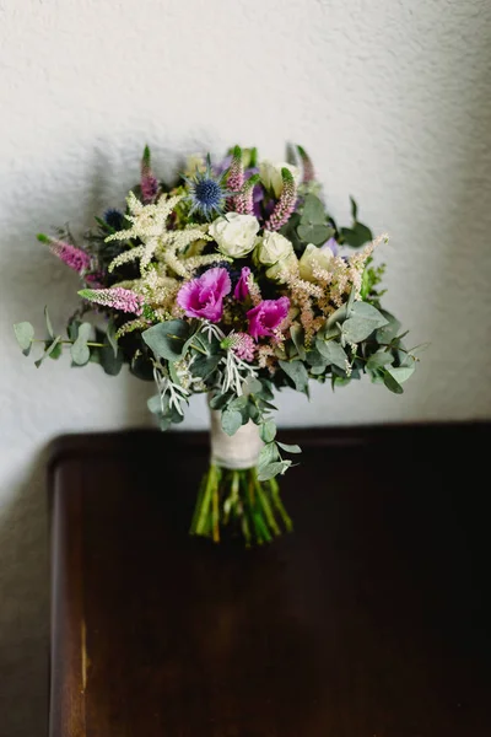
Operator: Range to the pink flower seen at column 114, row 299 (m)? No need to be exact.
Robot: 1.1
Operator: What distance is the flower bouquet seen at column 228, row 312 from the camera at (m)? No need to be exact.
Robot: 1.1
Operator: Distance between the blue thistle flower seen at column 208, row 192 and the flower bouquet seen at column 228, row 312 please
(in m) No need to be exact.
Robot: 0.1
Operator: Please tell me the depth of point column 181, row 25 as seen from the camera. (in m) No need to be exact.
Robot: 1.2
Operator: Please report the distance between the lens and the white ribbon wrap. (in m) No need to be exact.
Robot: 1.2
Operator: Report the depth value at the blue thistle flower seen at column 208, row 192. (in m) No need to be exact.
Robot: 1.1
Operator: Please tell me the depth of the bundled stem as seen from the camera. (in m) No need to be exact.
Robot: 1.3
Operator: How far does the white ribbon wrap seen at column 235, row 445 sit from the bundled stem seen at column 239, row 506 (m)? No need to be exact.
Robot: 0.1
